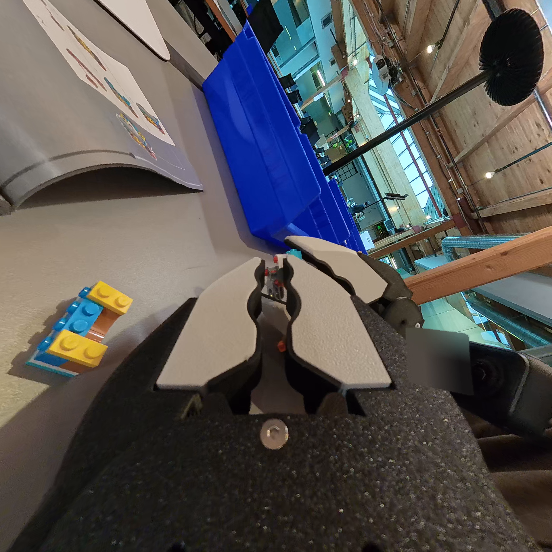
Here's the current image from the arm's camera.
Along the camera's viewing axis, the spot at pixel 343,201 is 21 inches out.
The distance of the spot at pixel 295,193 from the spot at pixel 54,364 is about 10 inches.
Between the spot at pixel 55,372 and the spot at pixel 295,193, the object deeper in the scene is the spot at pixel 295,193.
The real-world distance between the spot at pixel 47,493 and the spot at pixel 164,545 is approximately 3 inches.
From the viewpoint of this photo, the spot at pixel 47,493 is 3 inches away.
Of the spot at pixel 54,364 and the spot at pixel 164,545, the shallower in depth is the spot at pixel 164,545.
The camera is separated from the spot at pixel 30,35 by 4 inches.
